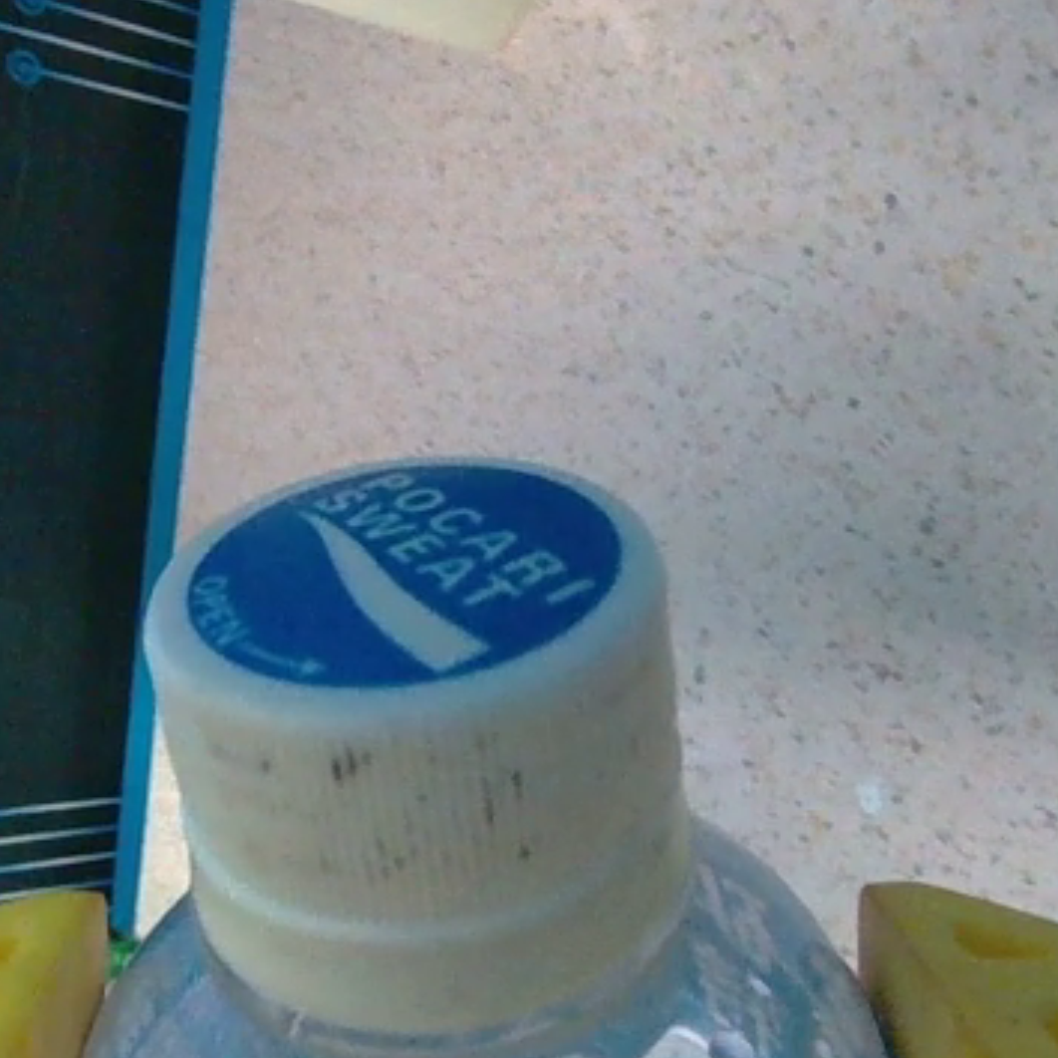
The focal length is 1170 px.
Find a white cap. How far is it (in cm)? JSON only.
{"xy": [413, 670], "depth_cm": 6.2}
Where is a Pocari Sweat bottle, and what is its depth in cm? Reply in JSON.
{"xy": [458, 981], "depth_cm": 6.6}
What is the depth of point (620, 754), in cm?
6.5
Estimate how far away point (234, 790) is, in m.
0.064
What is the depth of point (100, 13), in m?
0.648
